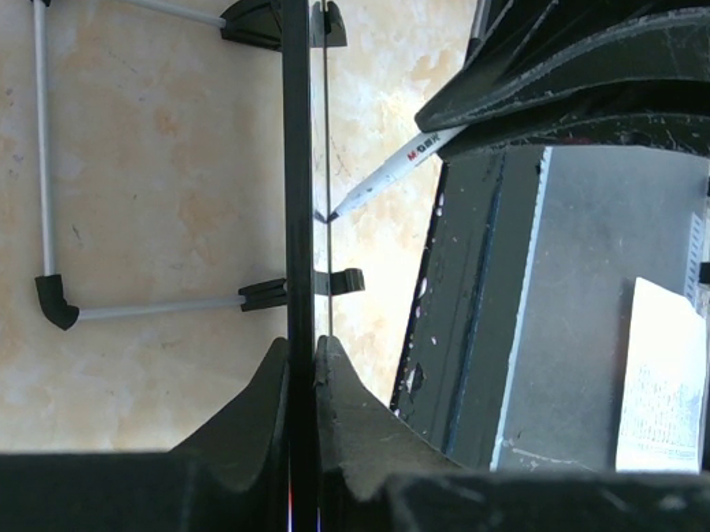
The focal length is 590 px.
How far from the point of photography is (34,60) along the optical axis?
0.813ft

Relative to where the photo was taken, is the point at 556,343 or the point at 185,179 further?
the point at 556,343

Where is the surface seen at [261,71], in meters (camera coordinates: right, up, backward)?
(-0.053, 0.110, -0.332)

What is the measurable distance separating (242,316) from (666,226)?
60.0 cm

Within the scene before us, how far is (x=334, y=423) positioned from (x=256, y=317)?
9.44 inches

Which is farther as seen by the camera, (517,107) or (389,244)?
(389,244)

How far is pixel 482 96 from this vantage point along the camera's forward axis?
8.80 inches

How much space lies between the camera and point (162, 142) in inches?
11.34

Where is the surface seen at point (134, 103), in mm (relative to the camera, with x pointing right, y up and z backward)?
(-107, 79, -279)

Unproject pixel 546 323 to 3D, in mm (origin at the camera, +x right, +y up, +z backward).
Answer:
(166, -51, -533)

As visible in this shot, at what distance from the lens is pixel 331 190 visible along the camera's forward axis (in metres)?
0.369

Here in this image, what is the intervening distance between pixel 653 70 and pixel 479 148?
0.071m

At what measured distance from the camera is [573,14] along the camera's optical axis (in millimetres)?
212

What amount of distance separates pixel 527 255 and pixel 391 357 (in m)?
0.179

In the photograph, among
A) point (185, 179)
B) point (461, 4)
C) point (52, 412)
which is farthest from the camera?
point (461, 4)

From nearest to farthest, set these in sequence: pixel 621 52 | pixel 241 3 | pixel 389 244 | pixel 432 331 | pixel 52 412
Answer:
pixel 621 52 < pixel 52 412 < pixel 241 3 < pixel 389 244 < pixel 432 331

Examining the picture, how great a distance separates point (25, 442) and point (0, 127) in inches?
5.28

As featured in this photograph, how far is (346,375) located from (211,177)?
0.217 metres

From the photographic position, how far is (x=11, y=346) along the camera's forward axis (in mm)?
237

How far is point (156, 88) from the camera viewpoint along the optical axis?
0.287 m

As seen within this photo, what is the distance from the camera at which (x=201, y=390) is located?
0.299m

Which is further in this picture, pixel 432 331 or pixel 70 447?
pixel 432 331

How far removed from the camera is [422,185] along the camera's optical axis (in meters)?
0.429
